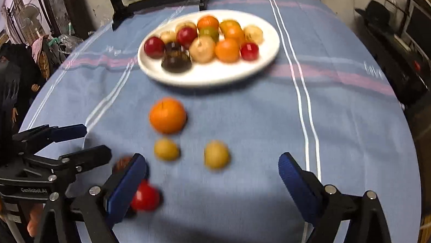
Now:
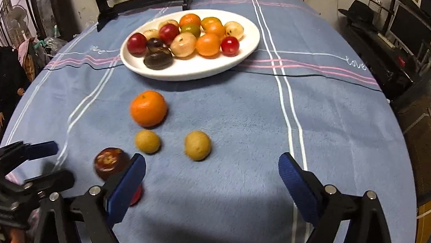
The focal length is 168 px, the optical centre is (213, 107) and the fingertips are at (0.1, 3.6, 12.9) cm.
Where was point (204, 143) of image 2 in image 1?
[223, 152]
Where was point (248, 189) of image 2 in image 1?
[260, 195]
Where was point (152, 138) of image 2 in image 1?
[171, 146]
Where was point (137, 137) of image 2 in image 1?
[155, 144]
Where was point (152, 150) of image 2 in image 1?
[171, 159]
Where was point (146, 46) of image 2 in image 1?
[164, 50]
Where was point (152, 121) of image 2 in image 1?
[171, 129]
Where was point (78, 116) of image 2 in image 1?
[95, 120]
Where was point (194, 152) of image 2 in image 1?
[213, 161]
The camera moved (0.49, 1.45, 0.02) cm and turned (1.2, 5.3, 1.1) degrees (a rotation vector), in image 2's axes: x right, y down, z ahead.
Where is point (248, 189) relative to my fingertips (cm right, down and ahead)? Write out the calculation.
Same point in image 1: (260, 195)
Lens distortion: too large to triangulate
Depth ≈ 13.9 cm
Right of the camera ≈ 3.2 cm
Down from the camera ≈ 7.5 cm
From the fingertips = (right, down, depth) - fingertips = (3.2, 7.5, 13.9) - (0.1, 3.6, 12.9) = (3.1, 3.9, 1.0) cm
Would the fingertips close on that exact spot? no
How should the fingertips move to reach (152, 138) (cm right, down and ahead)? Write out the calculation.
Same point in image 1: (171, 146)
Lens distortion: small
Without the rotation = (171, 146) rotated by (-1.2, -5.3, -1.1) degrees = (155, 152)
Disparity in y = 152 - 138 = 14 px
Pixels from centre = 152 - 107 = 45 px
Depth = (focal length * move down - pixels from centre * move ahead) / disparity = (168 * 1.45 - 45 * 0.02) / 14 = (243.6 - 0.9) / 14 = 242.7 / 14 = 17.3 cm
Right of the camera ≈ -6.6 cm
Down from the camera ≈ 3.3 cm
From the fingertips = (right, down, depth) - fingertips = (-6.6, 3.3, 17.3) - (0.1, 3.6, 12.9) = (-6.7, -0.3, 4.4) cm
Would the fingertips close on that exact spot? no
